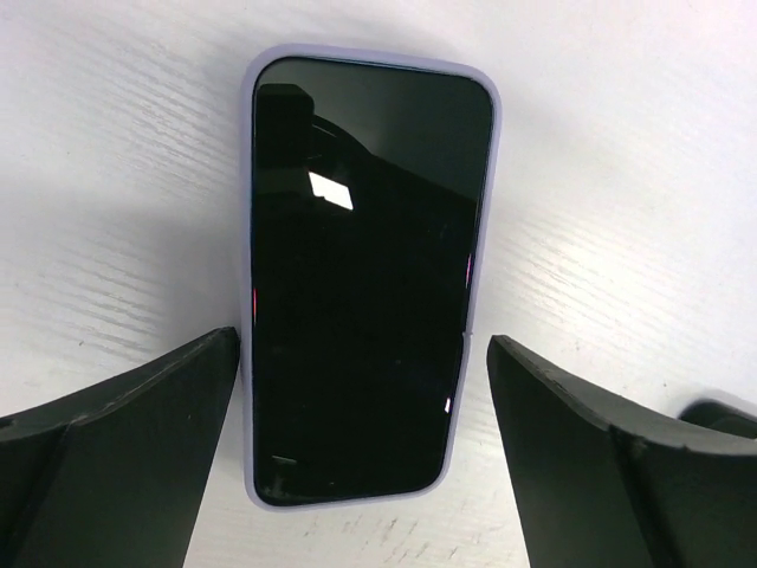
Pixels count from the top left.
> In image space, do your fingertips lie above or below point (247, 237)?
below
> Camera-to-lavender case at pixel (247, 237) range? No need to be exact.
approx. 14 cm
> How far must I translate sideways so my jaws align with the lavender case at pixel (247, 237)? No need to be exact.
3 cm left
